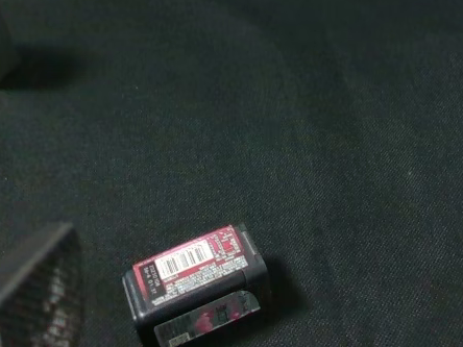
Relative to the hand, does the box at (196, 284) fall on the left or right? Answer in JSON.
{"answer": "left"}

